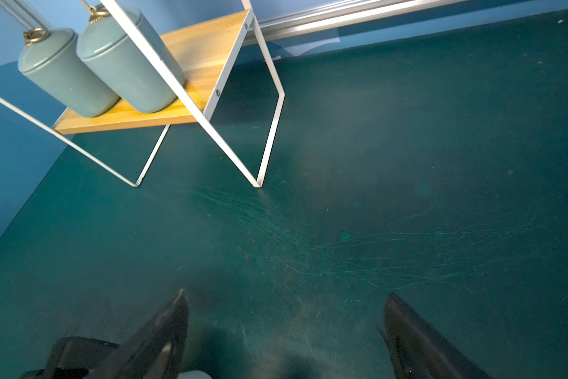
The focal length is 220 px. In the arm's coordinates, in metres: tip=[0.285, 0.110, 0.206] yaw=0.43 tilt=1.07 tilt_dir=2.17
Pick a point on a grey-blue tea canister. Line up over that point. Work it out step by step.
Grey-blue tea canister: at (50, 64)
Spot straight below the gripper: (332, 332)
Gap right in the image ≈ -0.277 m
Gap up in the image ≈ 0.243 m
Image right, in the arm's axes = (cos(yaw), sin(yaw)) = (cos(0.43), sin(0.43)) = (0.909, 0.417)
Image up, in the arm's axes = (-sin(yaw), cos(yaw)) = (-0.417, 0.909)
Move = gap right * image right + gap up * image up = -0.277 * (0.909, 0.417) + 0.243 * (-0.417, 0.909) = (-0.353, 0.105) m
Target = tip + move = (0.285, 0.110) + (-0.353, 0.105) = (-0.068, 0.215) m
Distance to move = sqrt((-0.353)^2 + 0.105^2) = 0.368 m
Already lined up (within 0.02 m)? 0.368 >= 0.02, so no
